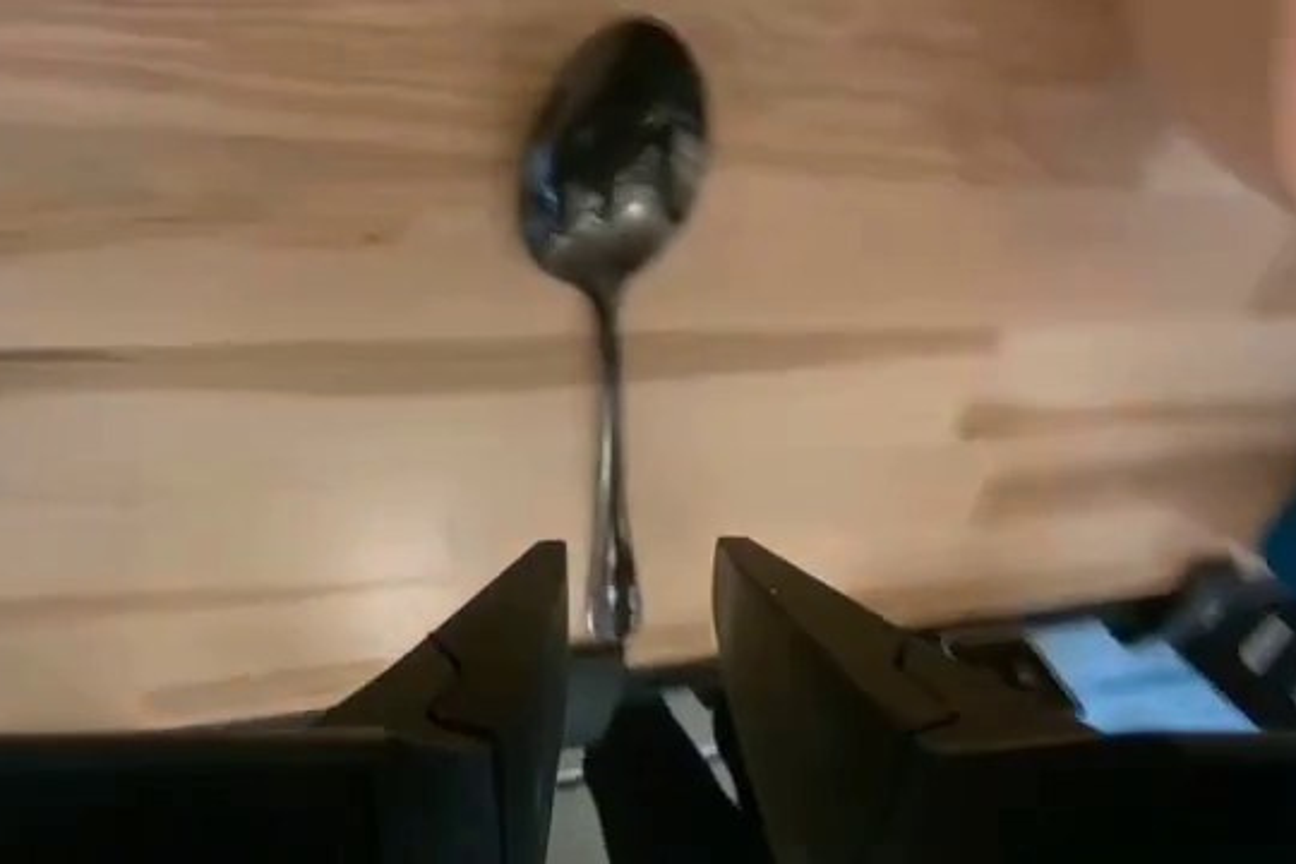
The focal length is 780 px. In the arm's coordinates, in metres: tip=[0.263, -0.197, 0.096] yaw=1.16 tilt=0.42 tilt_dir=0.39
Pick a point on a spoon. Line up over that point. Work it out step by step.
Spoon: pixel (615, 157)
Going straight down, the gripper lands at: (490, 271)
Error right in the picture ≈ 0.021 m
Error up in the picture ≈ 0.033 m
Picture right, in the arm's axes = (cos(yaw), sin(yaw)) = (cos(1.16), sin(1.16)) = (0.399, 0.917)
Picture up, in the arm's axes = (-sin(yaw), cos(yaw)) = (-0.917, 0.399)
Move = error right × picture right + error up × picture up = 0.021 × (0.399, 0.917) + 0.033 × (-0.917, 0.399) = (-0.022, 0.032) m
Target = tip + move = (0.263, -0.197) + (-0.022, 0.032) = (0.241, -0.165) m
Length of the move = √((-0.022)² + 0.032²) = 0.039 m
Lined up before the move (within 0.02 m)? 0.039 ≥ 0.02, so no
